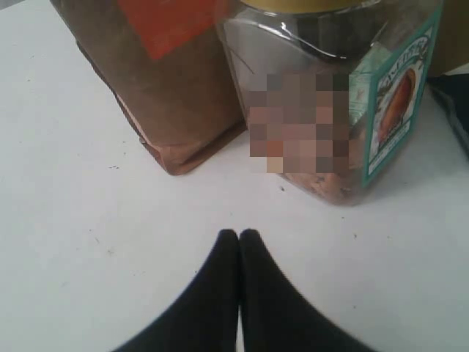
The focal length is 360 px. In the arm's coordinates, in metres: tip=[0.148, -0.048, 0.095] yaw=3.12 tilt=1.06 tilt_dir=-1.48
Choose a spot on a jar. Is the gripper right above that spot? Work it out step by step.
Jar: at (330, 72)
Where the gripper would land: (272, 339)
Offset right in the image ~ 0.043 m
Offset up in the image ~ 0.082 m
Image right, in the arm's axes = (cos(yaw), sin(yaw)) = (cos(3.12), sin(3.12)) = (-1.000, 0.022)
Image up, in the arm's axes = (-sin(yaw), cos(yaw)) = (-0.022, -1.000)
Move = offset right * image right + offset up * image up = 0.043 * (-1.000, 0.022) + 0.082 * (-0.022, -1.000) = (-0.045, -0.081) m
Goal = tip + move = (0.148, -0.048) + (-0.045, -0.081) = (0.103, -0.129) m
Distance to move = sqrt((-0.045)**2 + (-0.081)**2) = 0.093 m
Lined up (within 0.02 m)? 0.093 >= 0.02, so no
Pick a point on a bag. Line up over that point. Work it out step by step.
Bag: at (157, 53)
Where the gripper would land: (272, 339)
Offset right in the image ~ -0.049 m
Offset up in the image ~ 0.134 m
Image right, in the arm's axes = (cos(yaw), sin(yaw)) = (cos(3.12), sin(3.12)) = (-1.000, 0.022)
Image up, in the arm's axes = (-sin(yaw), cos(yaw)) = (-0.022, -1.000)
Move = offset right * image right + offset up * image up = -0.049 * (-1.000, 0.022) + 0.134 * (-0.022, -1.000) = (0.046, -0.135) m
Goal = tip + move = (0.148, -0.048) + (0.046, -0.135) = (0.194, -0.183) m
Distance to move = sqrt(0.046**2 + (-0.135)**2) = 0.143 m
Lined up to begin with (within 0.02 m)? 0.143 >= 0.02, so no
